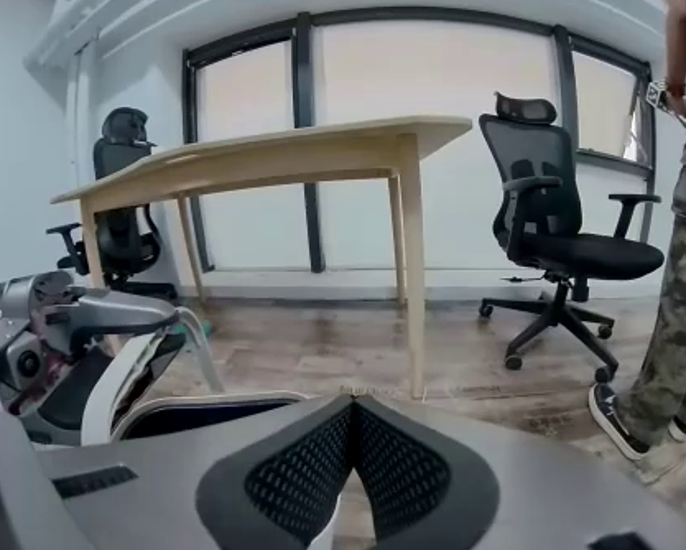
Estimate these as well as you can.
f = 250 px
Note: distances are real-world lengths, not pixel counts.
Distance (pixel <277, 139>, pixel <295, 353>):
73.1 cm
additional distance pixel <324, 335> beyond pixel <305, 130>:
56.5 cm
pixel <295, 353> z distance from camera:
91.8 cm
